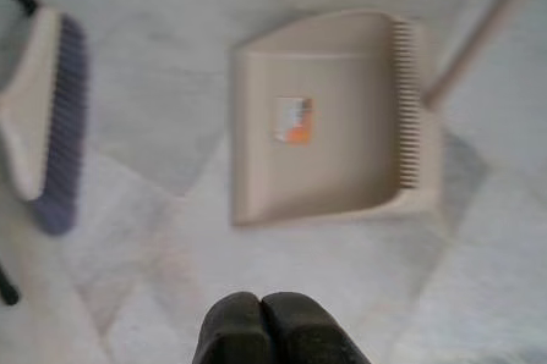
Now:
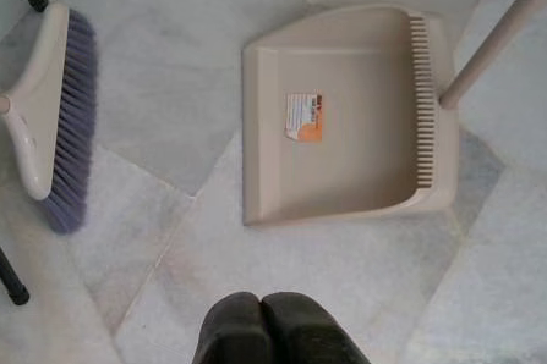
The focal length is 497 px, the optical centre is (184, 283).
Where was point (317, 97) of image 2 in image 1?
[304, 100]
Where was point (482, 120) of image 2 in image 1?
[467, 123]
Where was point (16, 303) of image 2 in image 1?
[7, 303]
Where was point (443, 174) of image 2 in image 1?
[428, 175]
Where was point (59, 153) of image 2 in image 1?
[50, 154]
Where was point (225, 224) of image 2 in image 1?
[215, 225]
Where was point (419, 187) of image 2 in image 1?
[403, 188]
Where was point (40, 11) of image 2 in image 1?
[32, 15]
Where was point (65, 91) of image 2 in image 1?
[56, 93]
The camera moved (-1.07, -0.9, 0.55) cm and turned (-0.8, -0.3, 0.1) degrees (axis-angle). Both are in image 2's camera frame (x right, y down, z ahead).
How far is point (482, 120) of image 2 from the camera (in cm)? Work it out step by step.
Same point in image 1: (467, 123)
Lens distortion: small
Without the rotation = (467, 123) rotated by (0.8, 0.3, -0.1) degrees = (471, 114)
Disparity in x = 471 - 482 = -11 px
Pixels from centre = 471 - 184 = 287 px
Depth = (focal length · move right - pixels from centre · move ahead) / disparity = (497 · (-1.07) - 287 · 0.55) / (-11) = (-531.79 - 157.85) / (-11) = -689.64 / (-11) = 62.7 cm
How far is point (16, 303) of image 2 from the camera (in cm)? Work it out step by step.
Same point in image 1: (7, 303)
Lens distortion: small
Without the rotation = (7, 303) rotated by (0.8, 0.3, -0.1) degrees = (10, 296)
Disparity in y = 296 - 303 = -7 px, too small to triangulate
Depth ≈ 66.1 cm
